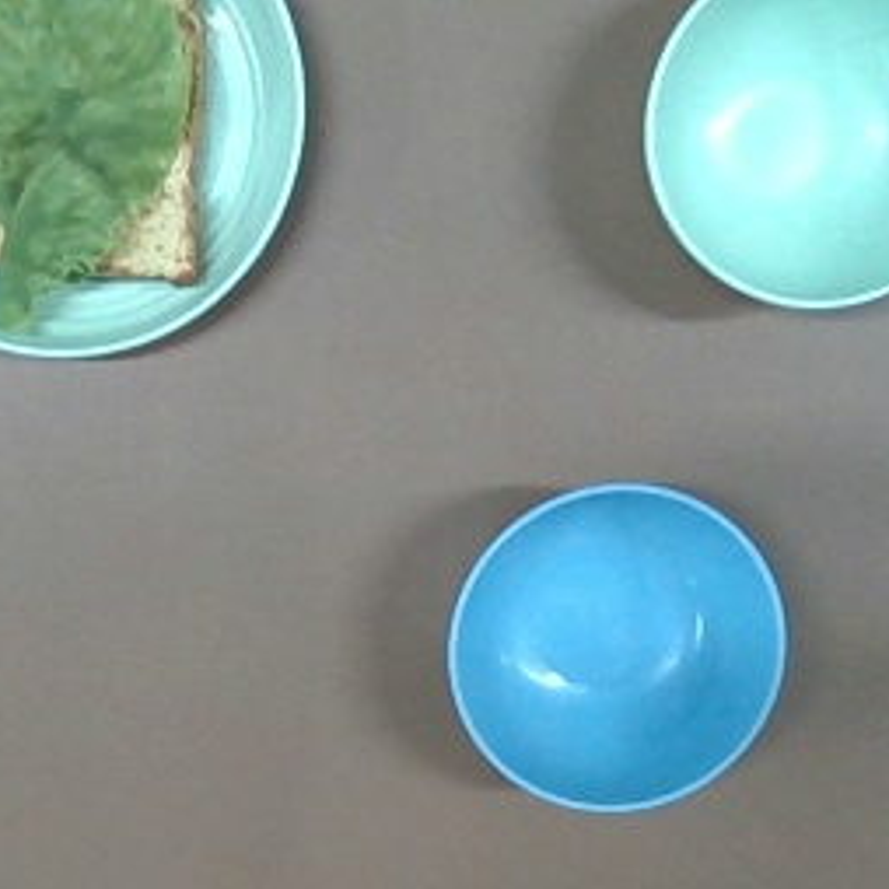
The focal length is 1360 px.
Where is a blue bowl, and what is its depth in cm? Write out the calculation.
Location: (621, 624)
Opposite edges: (449, 647), (785, 647)
Apparent size = 785 − 449 = 336 px
Actual size ≈ 13.5 cm
Distance = focal length × actual size ÷ apparent size = 1360 × 13.5 ÷ 336 = 54.6 cm
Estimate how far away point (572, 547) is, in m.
0.576
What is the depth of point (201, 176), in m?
0.555
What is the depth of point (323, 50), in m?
0.560
